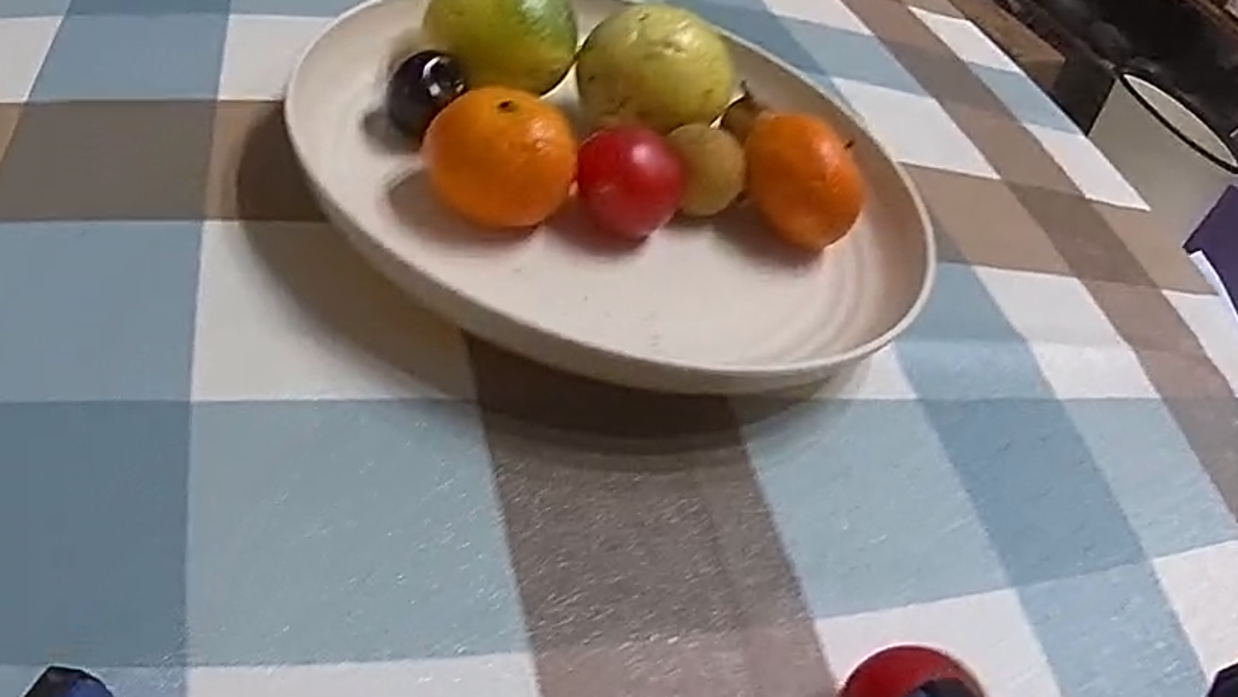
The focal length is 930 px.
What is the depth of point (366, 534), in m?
0.194
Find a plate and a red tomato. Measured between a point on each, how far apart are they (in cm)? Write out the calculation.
Plate: pixel (709, 304), depth ≈ 26.1 cm
Red tomato: pixel (634, 174), depth ≈ 25.4 cm
Gap across the image ≈ 4.2 cm
Depth gap = 26.1 − 25.4 = 0.7 cm
Distance = √(gap across the image² + depth gap²) = √(4.2² + 0.7²) = 4.3 cm
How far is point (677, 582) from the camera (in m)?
0.201
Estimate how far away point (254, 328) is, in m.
0.227
